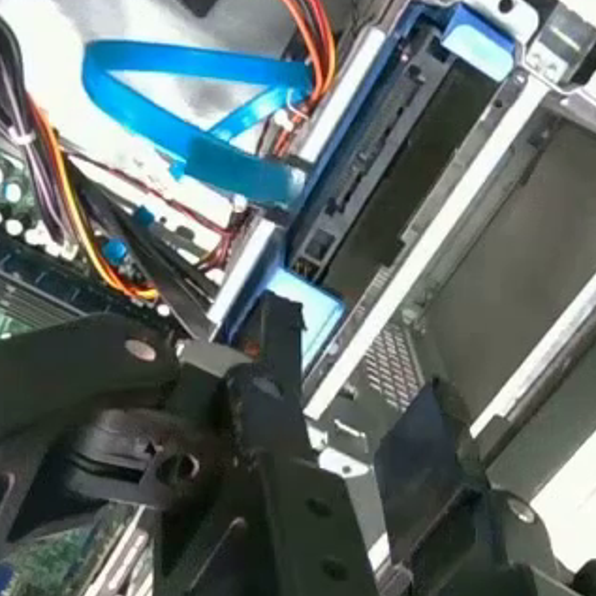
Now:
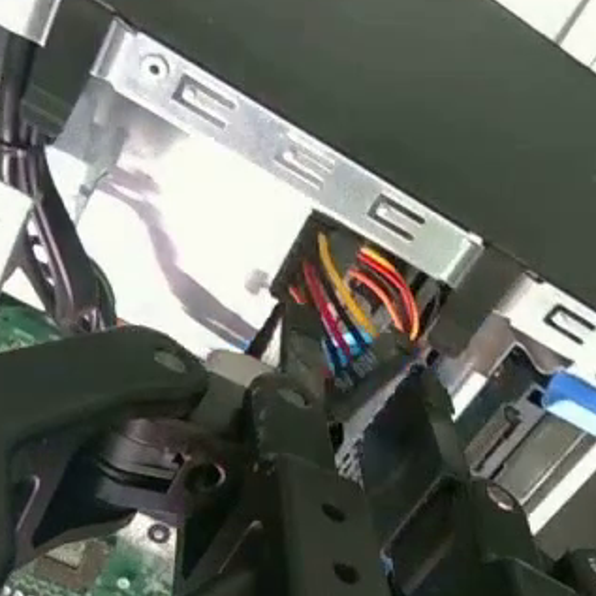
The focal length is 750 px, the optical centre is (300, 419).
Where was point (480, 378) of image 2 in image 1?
[378, 36]
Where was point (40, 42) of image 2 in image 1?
out of view
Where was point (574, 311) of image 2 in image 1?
out of view
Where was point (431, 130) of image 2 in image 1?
out of view
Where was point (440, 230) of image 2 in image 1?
out of view
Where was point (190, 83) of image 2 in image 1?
out of view
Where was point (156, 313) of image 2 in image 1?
[87, 125]
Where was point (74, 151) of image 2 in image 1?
out of view
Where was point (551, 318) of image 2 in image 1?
out of view
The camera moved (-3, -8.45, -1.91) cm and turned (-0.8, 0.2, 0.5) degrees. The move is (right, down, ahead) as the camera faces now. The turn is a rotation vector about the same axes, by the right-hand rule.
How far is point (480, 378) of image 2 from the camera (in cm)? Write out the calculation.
Match in image 1: (378, 36)
Lens distortion: small
With the camera's turn undone = (378, 36) rotated by (0.8, -0.2, -0.5) degrees = (372, 22)
Shift in y = 22 − 378 = -356 px
Pixels from centre = 22 − 419 = -397 px
Depth = (focal length × move down − pixels from centre × move ahead) ÷ shift = (750 × (-8.45) − (-397) × (-1.91)) ÷ (-356) = (-6337.5 − 758.27) ÷ (-356) = -7095.77 ÷ (-356) = 19.9 cm
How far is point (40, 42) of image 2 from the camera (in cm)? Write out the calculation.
Match in image 1: out of view, so can't triangulate
Depth ≈ 13.7 cm
